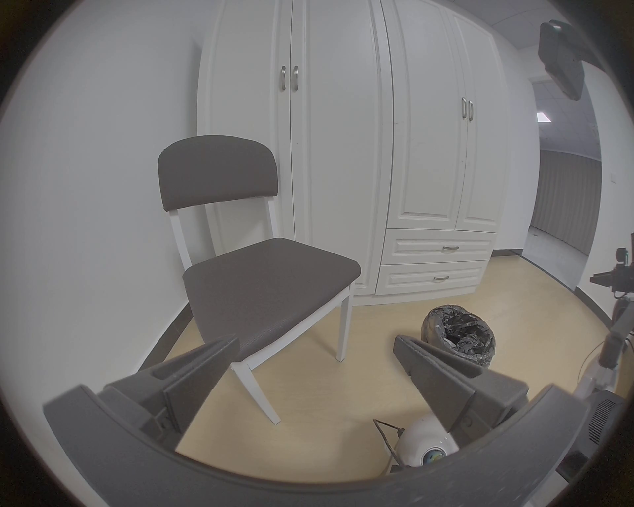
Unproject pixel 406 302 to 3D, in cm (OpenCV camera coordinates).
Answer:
(53.2, 28.7, 90.8)

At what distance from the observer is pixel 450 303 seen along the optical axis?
2.835ft

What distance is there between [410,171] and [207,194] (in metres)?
0.748

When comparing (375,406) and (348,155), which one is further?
(348,155)

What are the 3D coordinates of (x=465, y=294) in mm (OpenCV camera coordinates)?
(1012, 276, 910)

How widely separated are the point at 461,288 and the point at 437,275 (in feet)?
0.972

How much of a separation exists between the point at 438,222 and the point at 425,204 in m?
0.125

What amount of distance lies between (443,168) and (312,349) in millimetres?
978

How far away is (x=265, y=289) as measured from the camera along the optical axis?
1.118ft

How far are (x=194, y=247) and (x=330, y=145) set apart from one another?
827 mm

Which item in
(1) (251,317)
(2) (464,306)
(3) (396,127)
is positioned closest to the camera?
(1) (251,317)

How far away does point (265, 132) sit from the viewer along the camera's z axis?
0.548 m

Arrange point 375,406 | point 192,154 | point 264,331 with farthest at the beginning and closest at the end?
point 375,406 > point 192,154 > point 264,331

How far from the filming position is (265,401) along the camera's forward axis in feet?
1.015

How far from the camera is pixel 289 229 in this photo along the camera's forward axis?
28.19 inches

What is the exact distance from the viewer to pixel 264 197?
0.597m

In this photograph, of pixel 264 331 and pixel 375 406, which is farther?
pixel 375 406

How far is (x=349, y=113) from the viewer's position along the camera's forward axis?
521 mm

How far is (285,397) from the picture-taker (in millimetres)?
475

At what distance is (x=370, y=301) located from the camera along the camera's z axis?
900mm

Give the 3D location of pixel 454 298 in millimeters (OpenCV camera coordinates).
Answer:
(887, 288, 889)

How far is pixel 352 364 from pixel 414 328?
379 millimetres
